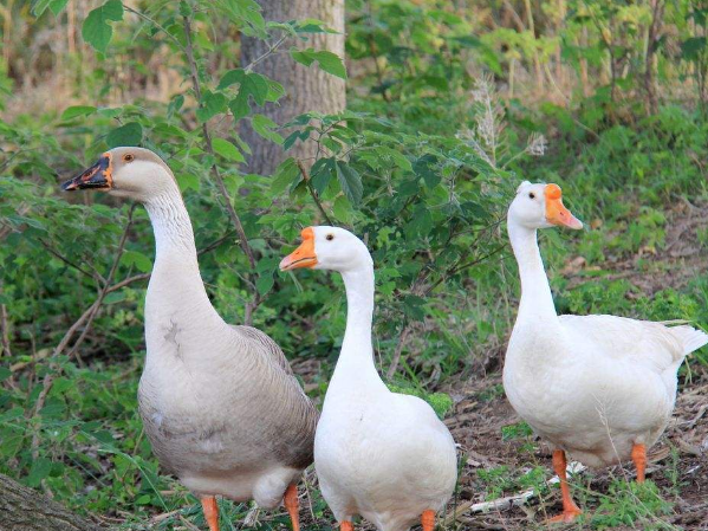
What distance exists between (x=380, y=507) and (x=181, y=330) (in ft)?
3.79

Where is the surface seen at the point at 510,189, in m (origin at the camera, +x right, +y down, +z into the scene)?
(0.79, -0.39, 11.10)

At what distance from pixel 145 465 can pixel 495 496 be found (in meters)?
2.36

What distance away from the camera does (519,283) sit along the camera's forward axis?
45.1 feet

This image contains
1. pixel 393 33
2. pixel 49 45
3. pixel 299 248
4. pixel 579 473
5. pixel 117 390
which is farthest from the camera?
pixel 49 45

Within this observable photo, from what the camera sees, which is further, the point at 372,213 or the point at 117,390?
the point at 117,390

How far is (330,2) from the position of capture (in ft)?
50.9

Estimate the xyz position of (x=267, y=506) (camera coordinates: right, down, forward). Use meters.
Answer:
(-0.40, 1.11, 10.03)

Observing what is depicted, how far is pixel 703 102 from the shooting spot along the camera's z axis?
17.9 m

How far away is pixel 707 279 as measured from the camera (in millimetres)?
13313

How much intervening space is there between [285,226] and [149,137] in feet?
3.33

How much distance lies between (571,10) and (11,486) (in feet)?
37.5

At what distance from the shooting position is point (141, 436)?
13.3 meters

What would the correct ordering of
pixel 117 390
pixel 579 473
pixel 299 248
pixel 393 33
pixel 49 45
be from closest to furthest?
pixel 299 248 → pixel 579 473 → pixel 117 390 → pixel 393 33 → pixel 49 45

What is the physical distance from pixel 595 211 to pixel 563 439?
789cm

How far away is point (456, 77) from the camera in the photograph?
1927 cm

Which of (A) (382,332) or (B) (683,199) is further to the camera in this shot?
(B) (683,199)

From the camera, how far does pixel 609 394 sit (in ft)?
29.8

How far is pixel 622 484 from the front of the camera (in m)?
9.11

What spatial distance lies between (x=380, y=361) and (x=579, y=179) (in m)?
4.67

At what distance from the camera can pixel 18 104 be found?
2598 cm

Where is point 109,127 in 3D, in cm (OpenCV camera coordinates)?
(-203, -115, 1808)

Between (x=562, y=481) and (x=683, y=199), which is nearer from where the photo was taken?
(x=562, y=481)
